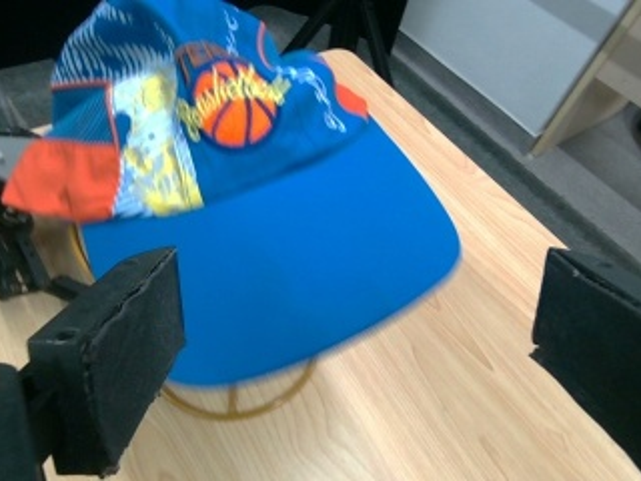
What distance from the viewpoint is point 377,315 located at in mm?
141

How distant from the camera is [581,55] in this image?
1243 mm

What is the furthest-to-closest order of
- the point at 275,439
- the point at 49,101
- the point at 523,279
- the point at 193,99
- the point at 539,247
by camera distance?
the point at 49,101 > the point at 539,247 > the point at 523,279 > the point at 275,439 > the point at 193,99

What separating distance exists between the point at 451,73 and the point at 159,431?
161.7cm

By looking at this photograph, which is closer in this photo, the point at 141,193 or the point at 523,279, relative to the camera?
the point at 141,193

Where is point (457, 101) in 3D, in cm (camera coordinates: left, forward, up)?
(-51.4, 162.9, 52.2)

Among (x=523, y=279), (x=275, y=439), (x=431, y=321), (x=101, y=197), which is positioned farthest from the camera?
(x=523, y=279)

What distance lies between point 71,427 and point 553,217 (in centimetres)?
150.7

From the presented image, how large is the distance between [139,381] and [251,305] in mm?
69

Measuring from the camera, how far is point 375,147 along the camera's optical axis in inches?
7.70

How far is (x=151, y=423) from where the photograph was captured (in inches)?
13.10

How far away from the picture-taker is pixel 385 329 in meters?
0.407

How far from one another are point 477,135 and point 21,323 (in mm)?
1504

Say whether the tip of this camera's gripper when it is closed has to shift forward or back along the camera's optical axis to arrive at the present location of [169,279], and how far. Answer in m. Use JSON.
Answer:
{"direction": "back", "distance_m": 0.024}

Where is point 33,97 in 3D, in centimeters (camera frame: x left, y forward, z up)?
(91.8, 137.8, 45.8)

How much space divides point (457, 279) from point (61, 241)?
394 mm

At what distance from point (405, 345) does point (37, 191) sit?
311mm

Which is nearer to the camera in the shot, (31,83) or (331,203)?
(331,203)

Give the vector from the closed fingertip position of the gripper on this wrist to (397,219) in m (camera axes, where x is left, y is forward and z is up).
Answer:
(-0.021, 0.057, 0.015)

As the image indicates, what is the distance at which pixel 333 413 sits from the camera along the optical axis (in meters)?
0.356

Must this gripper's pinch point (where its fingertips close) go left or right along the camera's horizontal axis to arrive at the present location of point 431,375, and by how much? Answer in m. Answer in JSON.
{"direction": "right", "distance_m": 0.090}

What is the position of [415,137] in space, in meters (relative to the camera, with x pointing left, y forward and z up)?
(-0.125, 0.574, 0.136)

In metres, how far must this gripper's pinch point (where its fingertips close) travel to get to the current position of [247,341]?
0.050

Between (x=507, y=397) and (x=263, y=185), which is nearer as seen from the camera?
(x=263, y=185)

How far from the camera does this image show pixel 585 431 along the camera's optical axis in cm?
37.6

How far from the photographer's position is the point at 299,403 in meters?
0.357

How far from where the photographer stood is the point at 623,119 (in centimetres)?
172.2
